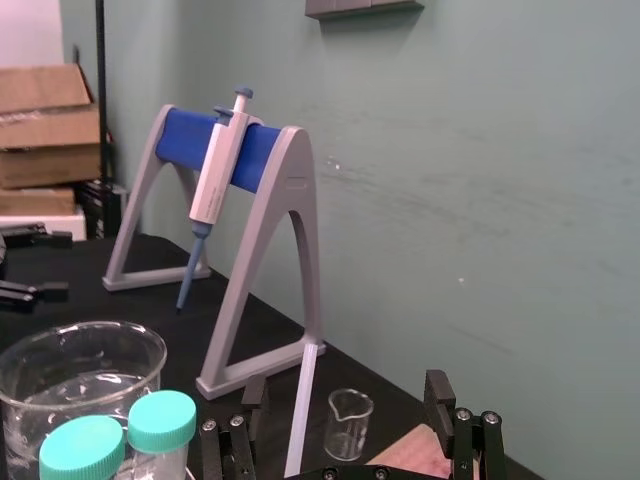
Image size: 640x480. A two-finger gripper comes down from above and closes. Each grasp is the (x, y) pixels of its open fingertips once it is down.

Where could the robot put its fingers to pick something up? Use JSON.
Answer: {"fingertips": [[312, 421], [378, 439]]}

